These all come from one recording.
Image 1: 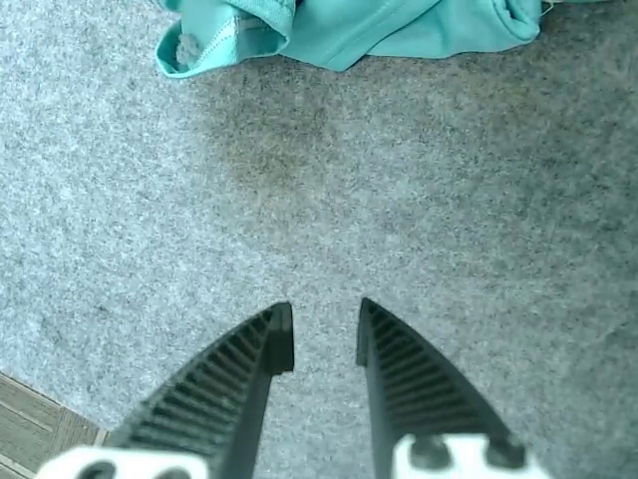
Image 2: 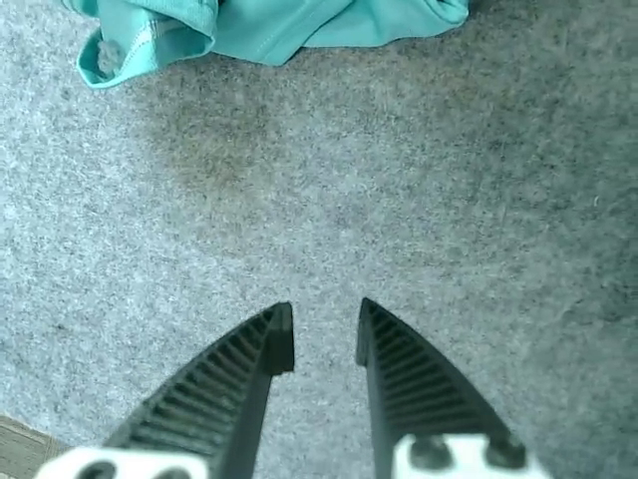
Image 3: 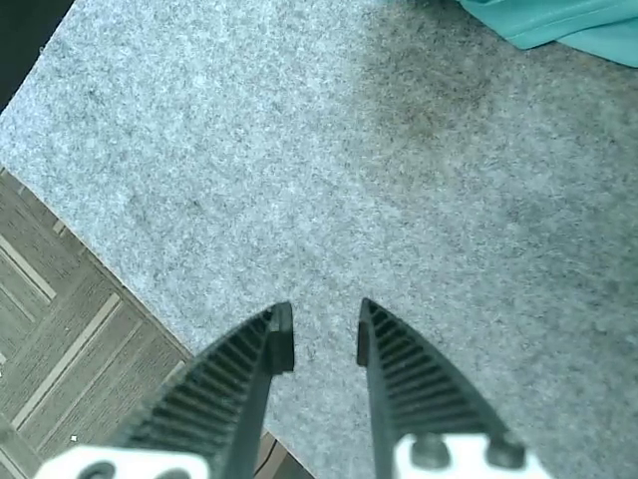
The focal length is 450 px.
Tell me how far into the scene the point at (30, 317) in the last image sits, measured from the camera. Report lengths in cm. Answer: 107.7
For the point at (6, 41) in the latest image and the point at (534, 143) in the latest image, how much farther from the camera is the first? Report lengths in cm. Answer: 20.5
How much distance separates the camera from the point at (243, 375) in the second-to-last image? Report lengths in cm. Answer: 10.0
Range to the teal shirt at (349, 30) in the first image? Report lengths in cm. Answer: 22.6
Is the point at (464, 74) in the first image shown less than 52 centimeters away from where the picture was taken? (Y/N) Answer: Y
